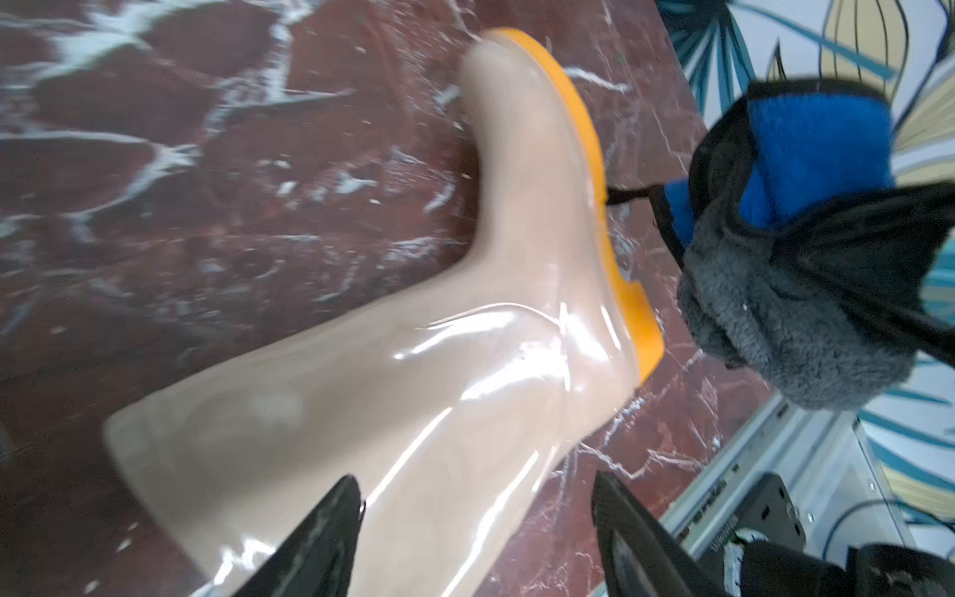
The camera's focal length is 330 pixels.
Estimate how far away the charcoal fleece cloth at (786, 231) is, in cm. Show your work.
True size ≈ 12.6 cm
Edges: (772, 93), (804, 406)
Apparent size = √((804 - 772)² + (406 - 93)²) = 315 px
Distance = focal length · true size / apparent size = 330 · 12.6 / 315 = 13.2 cm
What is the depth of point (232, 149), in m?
0.19
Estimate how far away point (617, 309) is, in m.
0.21
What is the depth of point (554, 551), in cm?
22.9
